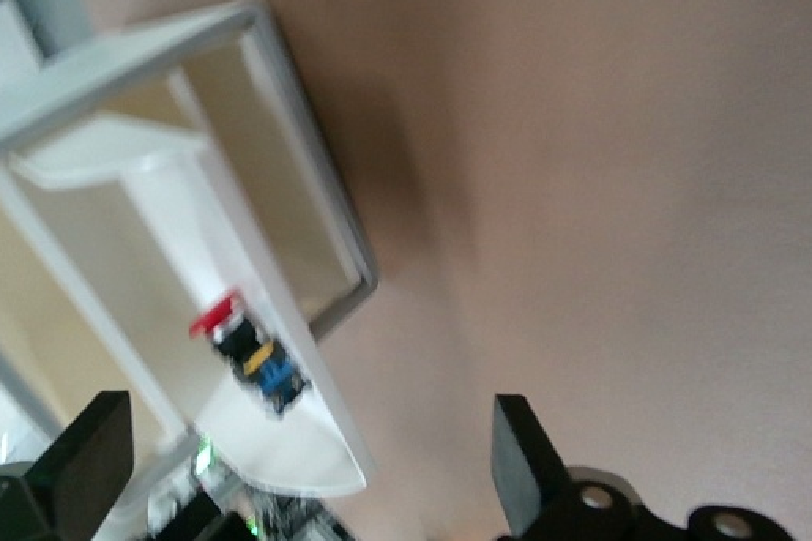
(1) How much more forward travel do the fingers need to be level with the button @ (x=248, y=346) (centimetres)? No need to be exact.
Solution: 21 cm
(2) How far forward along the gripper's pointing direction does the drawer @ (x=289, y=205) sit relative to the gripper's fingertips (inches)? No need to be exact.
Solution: 16 in
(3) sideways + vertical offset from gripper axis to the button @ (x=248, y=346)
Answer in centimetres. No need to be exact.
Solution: Left: 5 cm; down: 5 cm
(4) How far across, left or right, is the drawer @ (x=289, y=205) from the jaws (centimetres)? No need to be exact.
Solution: Left: 5 cm
